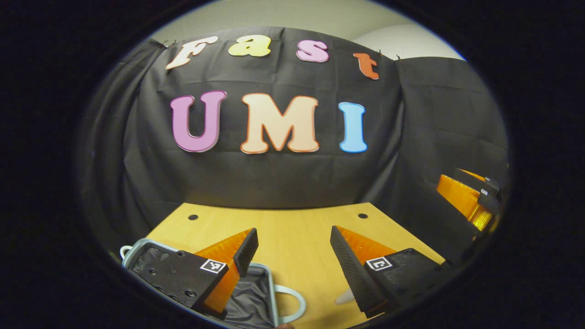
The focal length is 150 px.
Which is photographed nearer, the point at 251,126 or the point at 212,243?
the point at 212,243

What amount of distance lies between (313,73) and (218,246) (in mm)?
770

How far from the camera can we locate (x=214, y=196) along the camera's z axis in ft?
2.119

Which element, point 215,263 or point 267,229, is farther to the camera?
point 267,229

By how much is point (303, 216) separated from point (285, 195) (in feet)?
0.493

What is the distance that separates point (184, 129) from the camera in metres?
0.514

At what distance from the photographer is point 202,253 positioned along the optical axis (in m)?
0.077

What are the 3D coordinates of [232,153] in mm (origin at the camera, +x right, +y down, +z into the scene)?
(-258, -68, 597)

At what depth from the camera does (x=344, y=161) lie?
71.1cm

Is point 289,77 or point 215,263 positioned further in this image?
point 289,77

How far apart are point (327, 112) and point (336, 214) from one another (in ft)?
1.831

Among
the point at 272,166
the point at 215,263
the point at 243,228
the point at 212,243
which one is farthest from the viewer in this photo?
the point at 272,166

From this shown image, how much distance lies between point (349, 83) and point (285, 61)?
0.349m

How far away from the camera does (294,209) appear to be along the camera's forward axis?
738 millimetres

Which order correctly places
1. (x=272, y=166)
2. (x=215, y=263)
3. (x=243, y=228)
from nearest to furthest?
1. (x=215, y=263)
2. (x=243, y=228)
3. (x=272, y=166)

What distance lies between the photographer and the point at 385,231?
48.7cm

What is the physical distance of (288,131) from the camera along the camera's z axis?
2.019 ft

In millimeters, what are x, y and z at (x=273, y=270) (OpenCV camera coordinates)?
(-56, 345, 326)

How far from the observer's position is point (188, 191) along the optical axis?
612mm

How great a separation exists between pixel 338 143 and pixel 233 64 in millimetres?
678

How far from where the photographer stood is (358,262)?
0.070 metres

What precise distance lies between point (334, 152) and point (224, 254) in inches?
26.68

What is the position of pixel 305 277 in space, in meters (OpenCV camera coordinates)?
(0.039, 0.355, 0.303)
